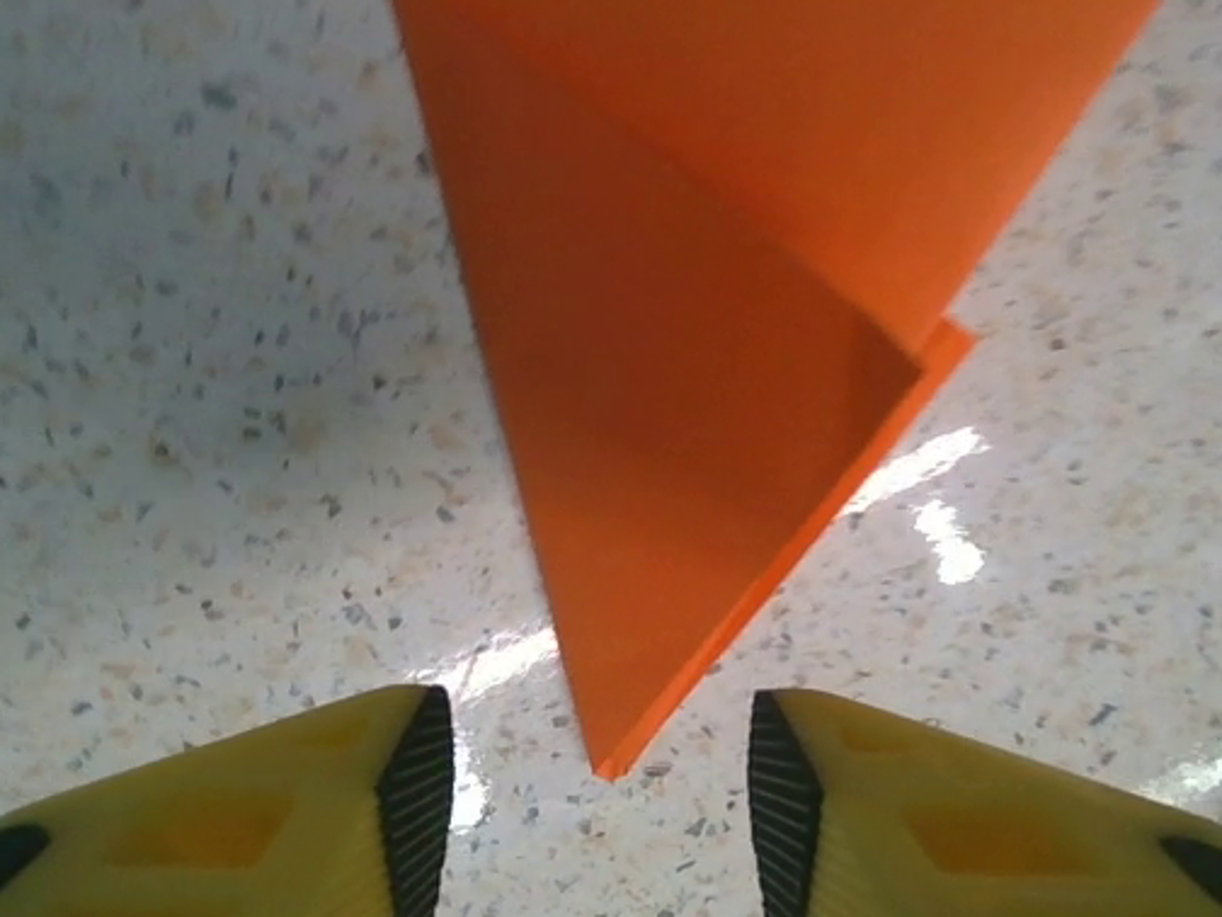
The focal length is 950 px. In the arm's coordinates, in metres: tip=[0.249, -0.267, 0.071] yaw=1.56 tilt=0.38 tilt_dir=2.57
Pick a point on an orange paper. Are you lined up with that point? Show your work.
Orange paper: at (750, 61)
Spot straight below the gripper: (524, 550)
Gap right in the image ≈ 0.031 m
Gap up in the image ≈ 0.073 m
Image right, in the arm's axes = (cos(yaw), sin(yaw)) = (cos(1.56), sin(1.56)) = (0.011, 1.000)
Image up, in the arm's axes = (-sin(yaw), cos(yaw)) = (-1.000, 0.011)
Move = gap right × image right + gap up × image up = 0.031 × (0.011, 1.000) + 0.073 × (-1.000, 0.011) = (-0.073, 0.032) m
New position = tip + move = (0.249, -0.267) + (-0.073, 0.032) = (0.176, -0.235) m
Length of the move = √((-0.073)² + 0.032²) = 0.080 m
Lined up (within 0.02 m)? 0.080 ≥ 0.02, so no
